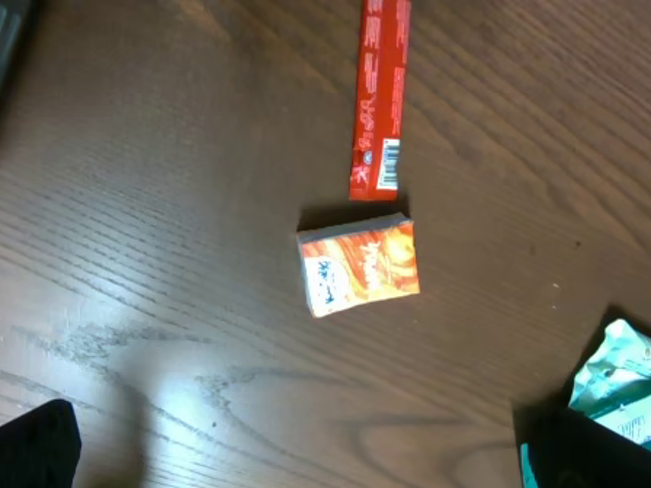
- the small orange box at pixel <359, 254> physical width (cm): 5.2
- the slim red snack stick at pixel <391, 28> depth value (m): 0.282
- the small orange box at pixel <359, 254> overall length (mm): 73
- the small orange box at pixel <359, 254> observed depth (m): 0.296
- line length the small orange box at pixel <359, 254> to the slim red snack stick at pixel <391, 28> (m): 0.138
